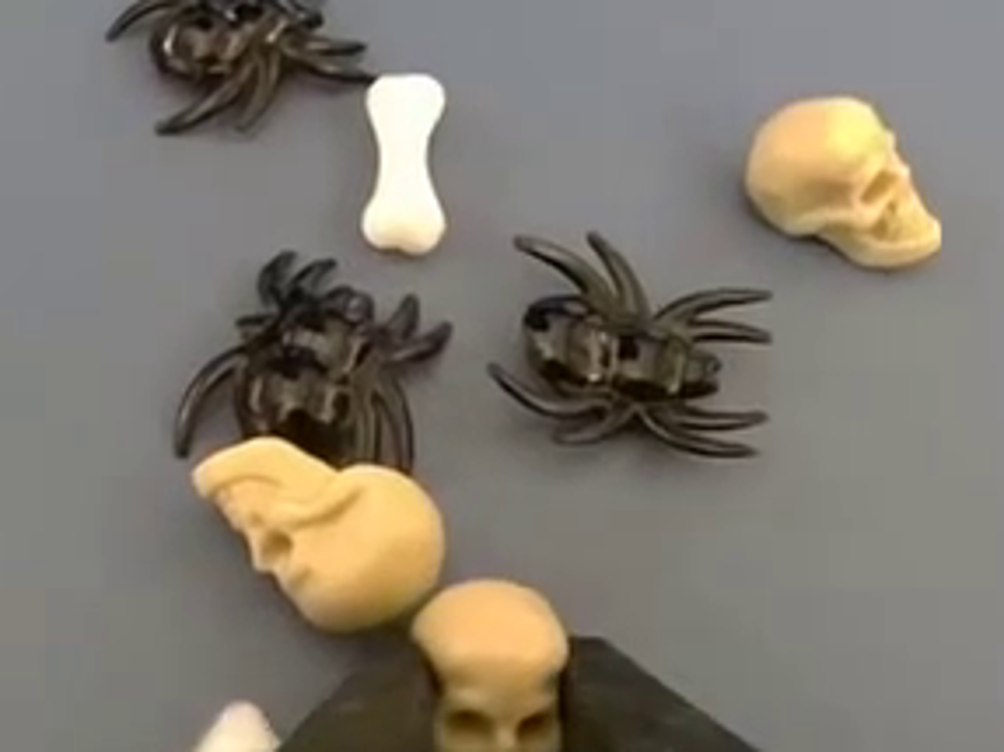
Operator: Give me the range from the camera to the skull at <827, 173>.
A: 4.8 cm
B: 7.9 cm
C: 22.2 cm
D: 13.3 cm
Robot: D
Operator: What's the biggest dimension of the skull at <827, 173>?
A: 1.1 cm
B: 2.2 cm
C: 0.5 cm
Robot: B
